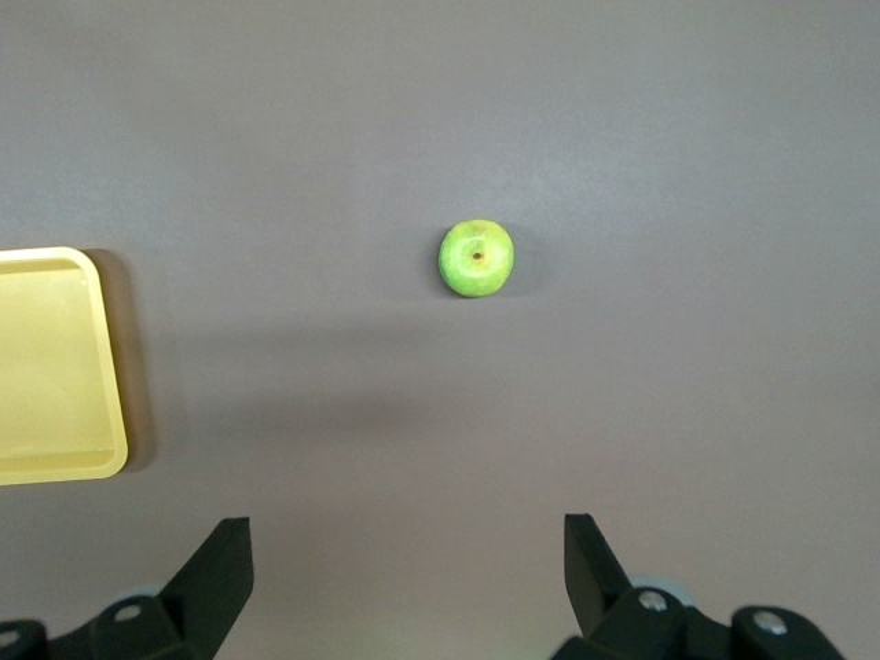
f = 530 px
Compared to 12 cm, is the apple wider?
No
